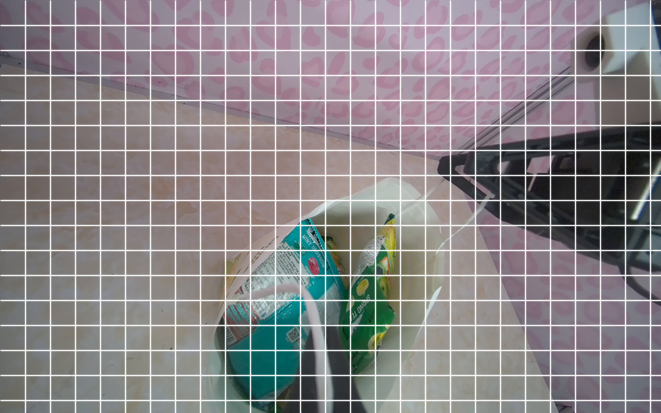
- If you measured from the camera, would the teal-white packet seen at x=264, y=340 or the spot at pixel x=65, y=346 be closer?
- The teal-white packet seen at x=264, y=340 is closer.
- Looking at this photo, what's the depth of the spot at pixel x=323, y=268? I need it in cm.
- Close to 24.3 centimetres.
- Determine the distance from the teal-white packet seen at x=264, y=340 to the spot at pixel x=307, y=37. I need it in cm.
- Approximately 47.8 centimetres.
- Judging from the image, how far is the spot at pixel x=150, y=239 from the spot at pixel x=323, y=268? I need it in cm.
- About 28.2 centimetres apart.
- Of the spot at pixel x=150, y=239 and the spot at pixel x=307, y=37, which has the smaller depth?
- That's the spot at pixel x=150, y=239.
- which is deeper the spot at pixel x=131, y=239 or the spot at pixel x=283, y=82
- The spot at pixel x=283, y=82 is further away.
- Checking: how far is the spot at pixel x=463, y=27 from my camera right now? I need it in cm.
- I'd say 48.0 centimetres.
